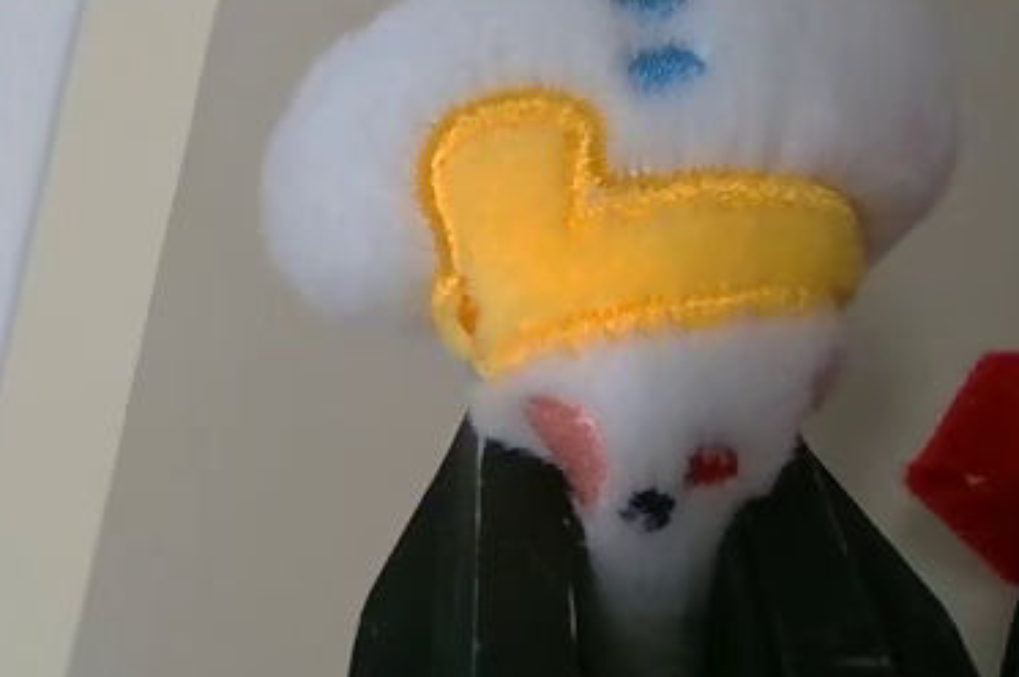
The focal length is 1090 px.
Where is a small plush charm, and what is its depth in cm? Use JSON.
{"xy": [624, 154], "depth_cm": 7.0}
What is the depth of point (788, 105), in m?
0.07
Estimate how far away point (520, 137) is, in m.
0.07
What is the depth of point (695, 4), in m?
0.07
